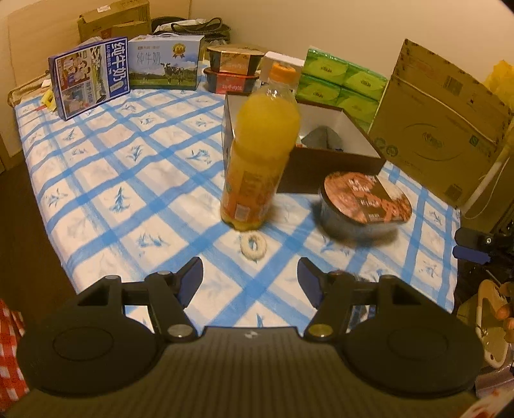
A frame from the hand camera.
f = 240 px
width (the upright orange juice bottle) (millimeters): 85
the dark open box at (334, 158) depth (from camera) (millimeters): 442
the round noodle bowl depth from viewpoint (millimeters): 397
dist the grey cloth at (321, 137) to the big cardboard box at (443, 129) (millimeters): 389
